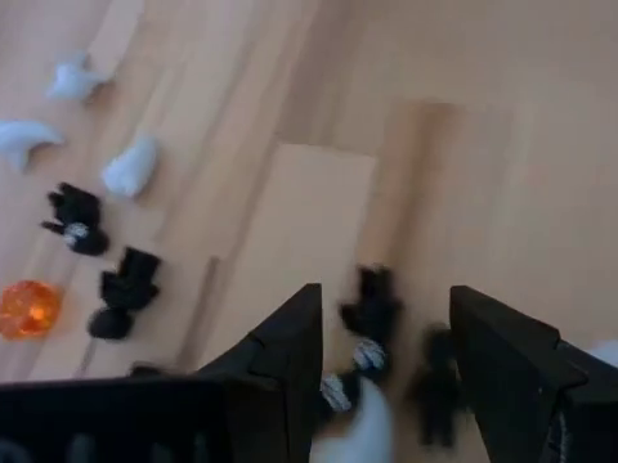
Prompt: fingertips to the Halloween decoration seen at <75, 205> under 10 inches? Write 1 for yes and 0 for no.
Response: 1

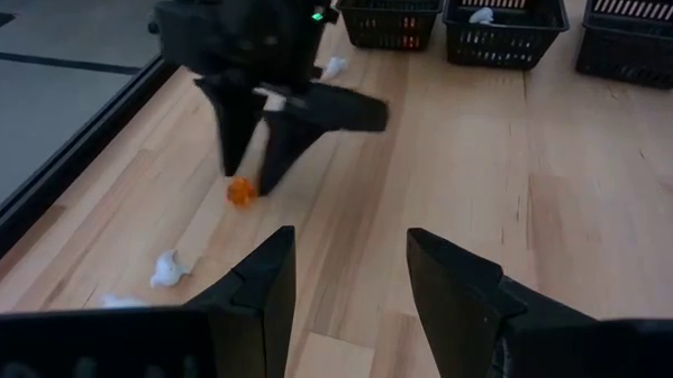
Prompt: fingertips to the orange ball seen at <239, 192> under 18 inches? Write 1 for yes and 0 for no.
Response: 1

